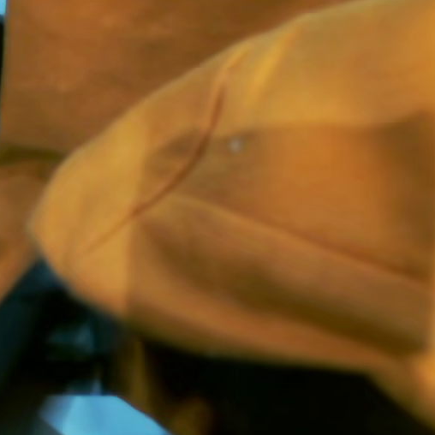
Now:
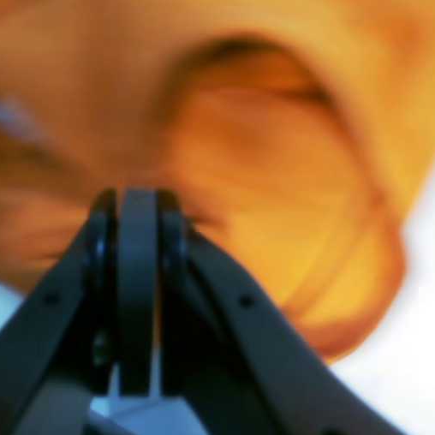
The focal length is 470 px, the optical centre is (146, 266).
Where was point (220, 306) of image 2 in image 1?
on the gripper
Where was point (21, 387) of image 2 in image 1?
on the gripper
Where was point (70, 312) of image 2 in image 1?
on the gripper
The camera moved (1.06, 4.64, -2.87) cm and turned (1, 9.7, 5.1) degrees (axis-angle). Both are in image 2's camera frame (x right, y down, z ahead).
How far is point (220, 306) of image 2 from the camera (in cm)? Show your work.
In image 1: it moves with the camera, so can't triangulate
Depth by eye ≈ 8.0 cm
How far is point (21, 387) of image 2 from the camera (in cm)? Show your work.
In image 1: it moves with the camera, so can't triangulate
Depth by eye ≈ 6.5 cm
